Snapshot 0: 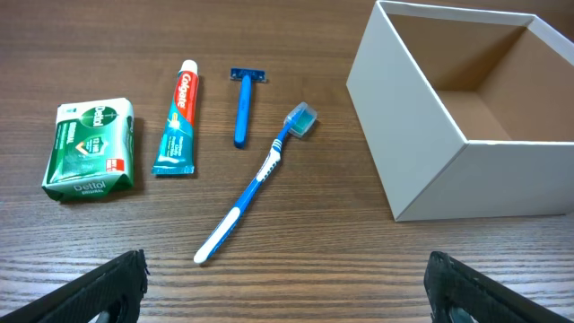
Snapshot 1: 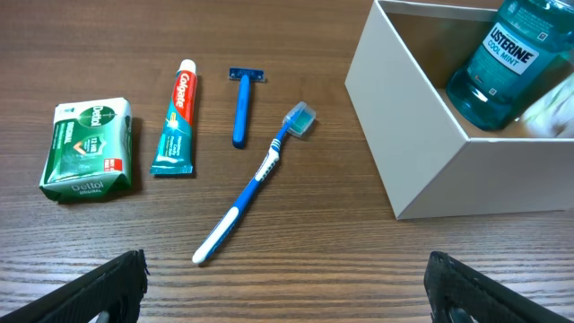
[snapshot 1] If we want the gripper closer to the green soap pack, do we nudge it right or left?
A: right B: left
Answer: B: left
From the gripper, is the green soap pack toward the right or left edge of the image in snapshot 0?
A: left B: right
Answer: A: left
